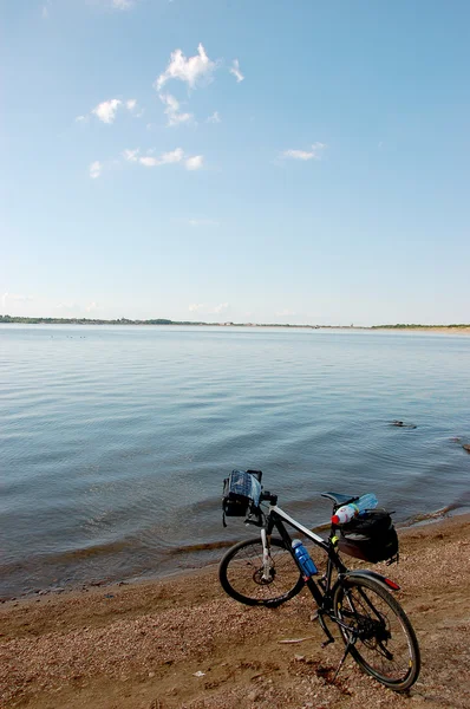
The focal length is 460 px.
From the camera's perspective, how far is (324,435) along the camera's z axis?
16.6 meters

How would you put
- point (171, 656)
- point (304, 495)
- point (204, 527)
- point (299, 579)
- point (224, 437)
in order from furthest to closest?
point (224, 437) → point (304, 495) → point (204, 527) → point (299, 579) → point (171, 656)

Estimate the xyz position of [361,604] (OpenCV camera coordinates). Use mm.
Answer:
(1212, 2384, 4379)

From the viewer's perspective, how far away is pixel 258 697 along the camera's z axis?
407 cm

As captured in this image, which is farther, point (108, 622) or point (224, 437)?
point (224, 437)

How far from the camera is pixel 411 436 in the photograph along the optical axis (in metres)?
16.8

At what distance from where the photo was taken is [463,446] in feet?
51.4

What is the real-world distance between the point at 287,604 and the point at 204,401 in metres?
17.5

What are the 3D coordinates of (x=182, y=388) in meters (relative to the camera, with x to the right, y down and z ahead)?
(-3.19, 2.05, 27.89)

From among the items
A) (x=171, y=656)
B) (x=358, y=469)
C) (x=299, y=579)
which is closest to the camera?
(x=171, y=656)

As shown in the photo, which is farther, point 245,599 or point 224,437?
point 224,437

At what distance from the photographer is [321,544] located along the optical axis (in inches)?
191

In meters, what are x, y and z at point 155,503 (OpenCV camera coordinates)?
(-1.76, 3.30, 10.15)

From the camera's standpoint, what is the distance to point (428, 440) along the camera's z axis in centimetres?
1642

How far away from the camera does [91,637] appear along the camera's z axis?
5.26m

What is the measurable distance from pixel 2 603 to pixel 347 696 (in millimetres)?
4820

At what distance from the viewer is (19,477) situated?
1169cm

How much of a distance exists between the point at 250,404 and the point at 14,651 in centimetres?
1762

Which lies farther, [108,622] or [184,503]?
[184,503]

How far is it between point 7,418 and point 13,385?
10.2m

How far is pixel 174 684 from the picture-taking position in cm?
437

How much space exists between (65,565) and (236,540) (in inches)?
117

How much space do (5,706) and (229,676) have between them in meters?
2.06
